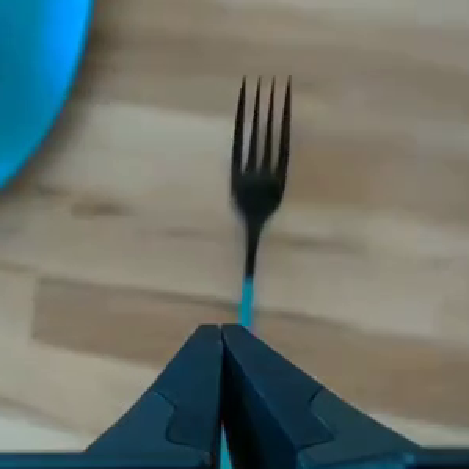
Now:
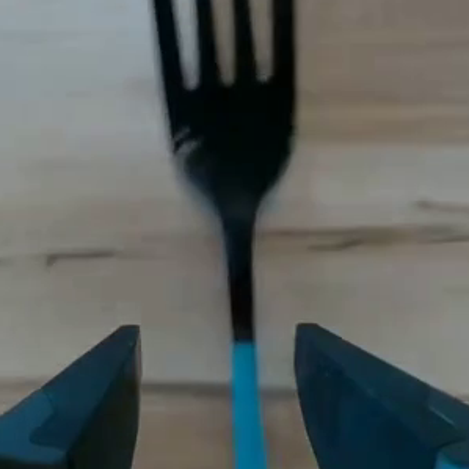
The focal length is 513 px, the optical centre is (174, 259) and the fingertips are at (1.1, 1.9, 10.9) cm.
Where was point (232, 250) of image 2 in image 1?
[250, 241]
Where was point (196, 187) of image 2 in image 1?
[239, 211]
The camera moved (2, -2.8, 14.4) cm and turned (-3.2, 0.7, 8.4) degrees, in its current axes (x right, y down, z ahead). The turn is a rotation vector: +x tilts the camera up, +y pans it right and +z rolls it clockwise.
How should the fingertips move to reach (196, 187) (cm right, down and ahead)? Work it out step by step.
Match in image 1: (239, 211)
Lens distortion: small, but there's too little parallax to triangulate reliably
Depth by eye ≈ 11.0 cm
Right of the camera = (x - centre x) * depth / focal length = (196 - 174) * 11.0 / 513 = 0.5 cm
Down from the camera = (y - centre y) * depth / focal length = (187 - 259) * 11.0 / 513 = -1.5 cm
Offset = (right, down, depth) - fingertips = (0.5, -1.5, 11.0) - (1.1, 1.9, 10.9) = (-0.6, -3.4, 0.1) cm
Between the fingers? no
